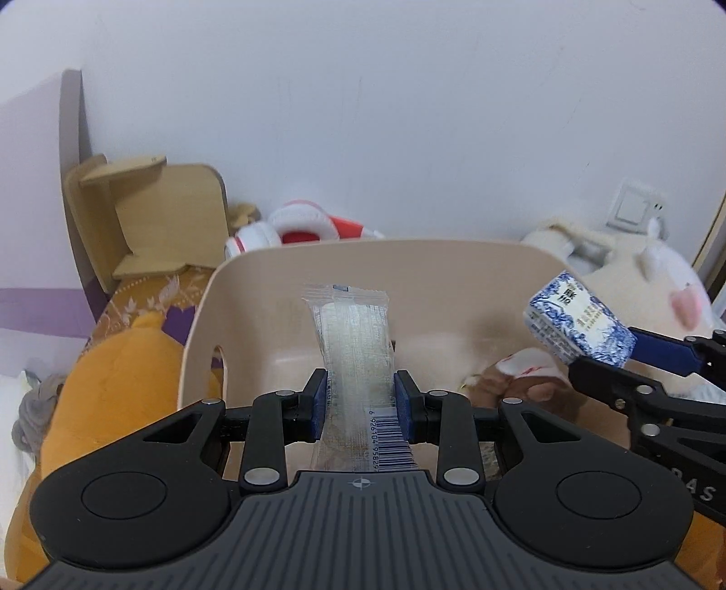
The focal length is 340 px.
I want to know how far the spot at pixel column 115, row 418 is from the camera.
141 mm.
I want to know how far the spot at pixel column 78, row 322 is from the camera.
372 mm.
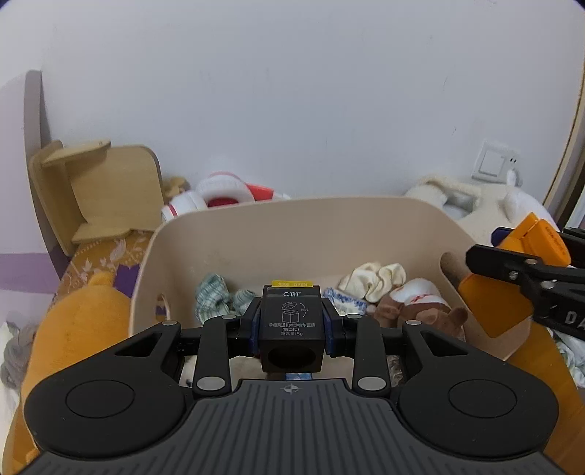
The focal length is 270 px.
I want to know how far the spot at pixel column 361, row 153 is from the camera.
415 mm.
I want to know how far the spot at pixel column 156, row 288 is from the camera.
193 mm.
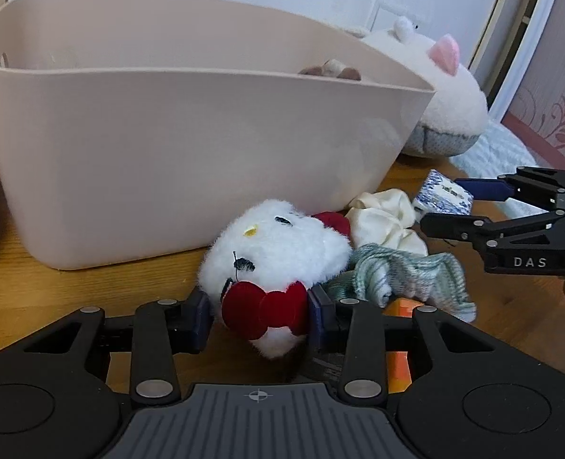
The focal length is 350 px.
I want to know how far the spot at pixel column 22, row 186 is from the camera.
114 mm.
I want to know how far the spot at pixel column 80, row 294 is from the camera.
163 mm.
